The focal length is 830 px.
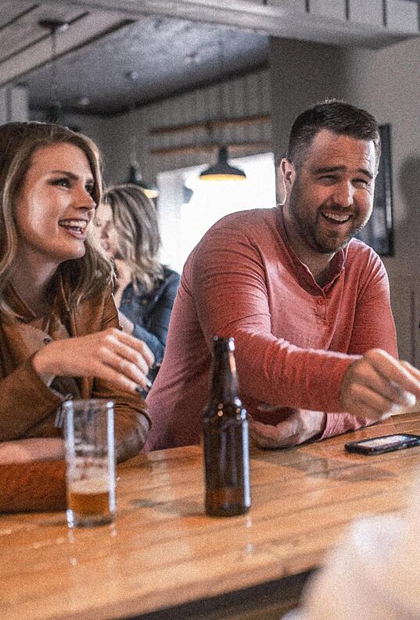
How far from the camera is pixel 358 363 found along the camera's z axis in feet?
4.84

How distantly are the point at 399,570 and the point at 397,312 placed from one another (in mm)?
4150

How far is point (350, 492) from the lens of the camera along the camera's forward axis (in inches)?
54.5

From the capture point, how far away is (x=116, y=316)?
1929 mm

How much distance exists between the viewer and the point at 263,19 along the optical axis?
13.4ft

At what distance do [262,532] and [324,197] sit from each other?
1079 millimetres

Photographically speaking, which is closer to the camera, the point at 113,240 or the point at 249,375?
the point at 249,375

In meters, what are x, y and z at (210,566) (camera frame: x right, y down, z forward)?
(0.00, 0.32, 1.05)

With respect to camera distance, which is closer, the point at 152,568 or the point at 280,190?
the point at 152,568

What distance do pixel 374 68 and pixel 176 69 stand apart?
11.8ft

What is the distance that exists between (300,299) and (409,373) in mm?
658

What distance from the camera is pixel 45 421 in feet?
5.60

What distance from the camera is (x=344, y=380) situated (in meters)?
1.51

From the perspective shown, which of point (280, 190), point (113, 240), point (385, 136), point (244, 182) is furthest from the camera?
point (244, 182)

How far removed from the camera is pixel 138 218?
3.69 m

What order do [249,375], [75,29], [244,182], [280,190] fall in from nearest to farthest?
[249,375]
[280,190]
[75,29]
[244,182]

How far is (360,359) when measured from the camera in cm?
147

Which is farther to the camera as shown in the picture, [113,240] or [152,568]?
[113,240]

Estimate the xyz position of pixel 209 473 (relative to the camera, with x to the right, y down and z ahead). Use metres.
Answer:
(0.00, 0.25, 1.26)

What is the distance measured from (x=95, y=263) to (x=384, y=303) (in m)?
0.74

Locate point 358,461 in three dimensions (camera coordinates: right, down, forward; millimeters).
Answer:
(288, 294, 1604)

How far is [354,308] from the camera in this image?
2.12 metres

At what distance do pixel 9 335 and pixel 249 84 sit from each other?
22.4 feet
